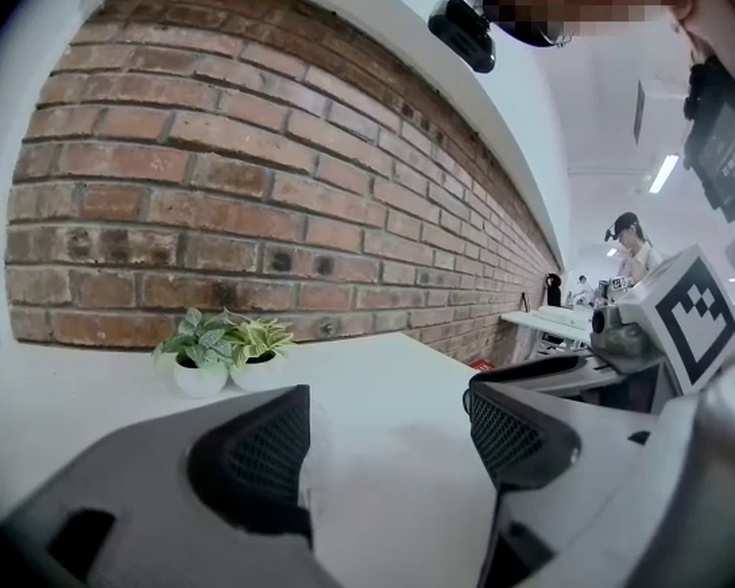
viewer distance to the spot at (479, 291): 762 millimetres
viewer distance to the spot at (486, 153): 619 millimetres
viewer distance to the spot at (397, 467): 156 millimetres
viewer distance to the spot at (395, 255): 461 millimetres
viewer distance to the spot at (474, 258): 687 millimetres
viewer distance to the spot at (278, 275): 323 millimetres
